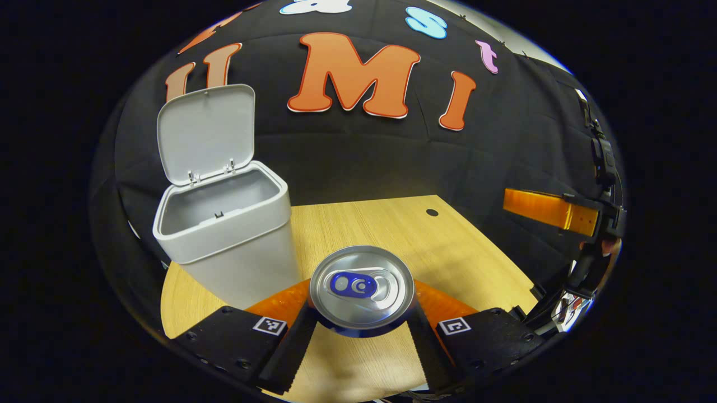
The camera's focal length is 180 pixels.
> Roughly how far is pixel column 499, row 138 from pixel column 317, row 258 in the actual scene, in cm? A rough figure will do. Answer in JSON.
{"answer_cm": 101}
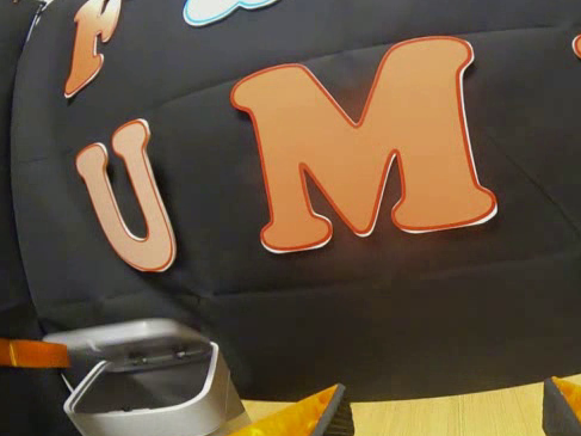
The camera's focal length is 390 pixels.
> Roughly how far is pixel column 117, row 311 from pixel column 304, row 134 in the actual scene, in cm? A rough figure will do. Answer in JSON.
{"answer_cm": 54}
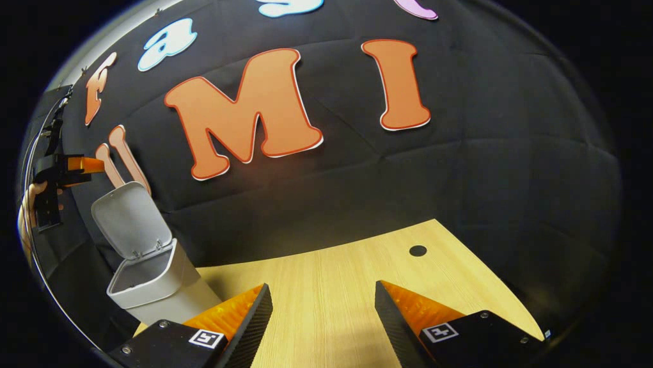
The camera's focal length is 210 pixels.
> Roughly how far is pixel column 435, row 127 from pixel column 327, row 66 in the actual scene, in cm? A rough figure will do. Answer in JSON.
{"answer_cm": 33}
